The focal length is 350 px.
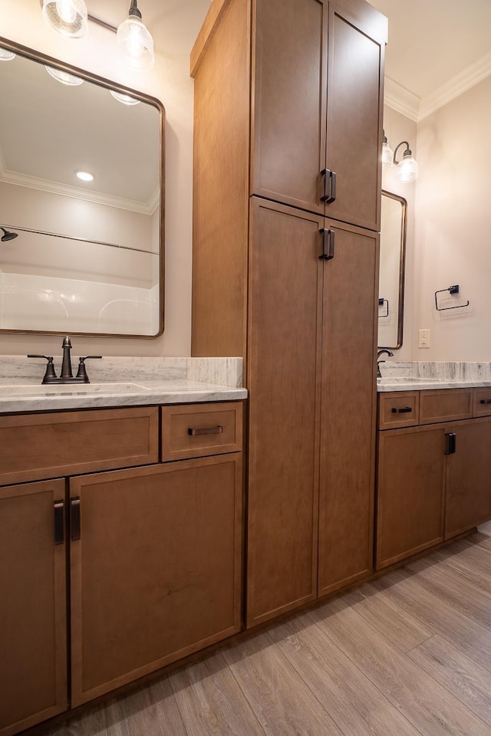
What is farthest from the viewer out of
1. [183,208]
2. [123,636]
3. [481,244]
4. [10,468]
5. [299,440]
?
[481,244]

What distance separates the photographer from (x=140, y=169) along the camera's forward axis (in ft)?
5.09

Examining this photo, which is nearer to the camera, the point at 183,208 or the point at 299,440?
the point at 299,440

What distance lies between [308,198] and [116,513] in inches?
48.9

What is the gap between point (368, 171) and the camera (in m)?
1.47

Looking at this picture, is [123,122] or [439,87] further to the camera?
[439,87]

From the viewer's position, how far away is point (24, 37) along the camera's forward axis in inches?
52.4

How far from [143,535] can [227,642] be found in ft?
1.92

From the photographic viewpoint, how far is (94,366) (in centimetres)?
143

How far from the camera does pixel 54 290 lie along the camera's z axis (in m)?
1.40

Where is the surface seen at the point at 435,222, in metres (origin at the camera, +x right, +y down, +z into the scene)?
(1.33, -1.02, 2.44)

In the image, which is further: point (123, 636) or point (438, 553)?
point (438, 553)

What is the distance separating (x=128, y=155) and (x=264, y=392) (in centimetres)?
122

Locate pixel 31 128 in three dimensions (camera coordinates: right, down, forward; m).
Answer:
(-0.83, -0.93, 1.35)

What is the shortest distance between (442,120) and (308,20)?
166 cm

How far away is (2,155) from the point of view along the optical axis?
1.30m

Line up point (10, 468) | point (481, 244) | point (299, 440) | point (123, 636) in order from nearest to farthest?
point (10, 468), point (123, 636), point (299, 440), point (481, 244)

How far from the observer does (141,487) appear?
39.4 inches

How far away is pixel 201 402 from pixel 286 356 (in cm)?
37

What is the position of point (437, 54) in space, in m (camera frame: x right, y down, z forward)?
(1.17, -1.91, 2.11)

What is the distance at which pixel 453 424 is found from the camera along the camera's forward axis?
1.79m

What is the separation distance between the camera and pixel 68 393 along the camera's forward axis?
124 centimetres

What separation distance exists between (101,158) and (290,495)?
158 centimetres
